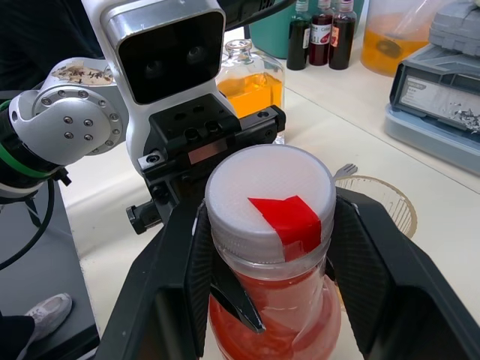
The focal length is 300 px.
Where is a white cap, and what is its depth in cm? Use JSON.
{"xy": [270, 199], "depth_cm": 7.8}
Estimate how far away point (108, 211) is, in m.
0.34
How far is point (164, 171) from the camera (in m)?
0.13
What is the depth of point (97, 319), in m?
0.24
